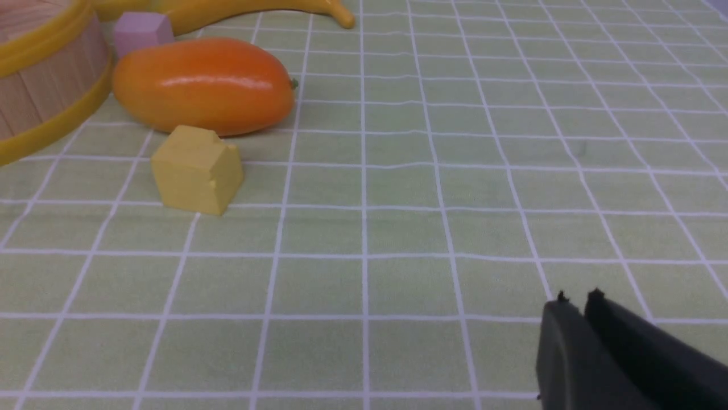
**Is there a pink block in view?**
Yes.

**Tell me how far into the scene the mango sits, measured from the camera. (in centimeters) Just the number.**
32.7

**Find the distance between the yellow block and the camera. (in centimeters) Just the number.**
28.4

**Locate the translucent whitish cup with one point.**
Not in frame.

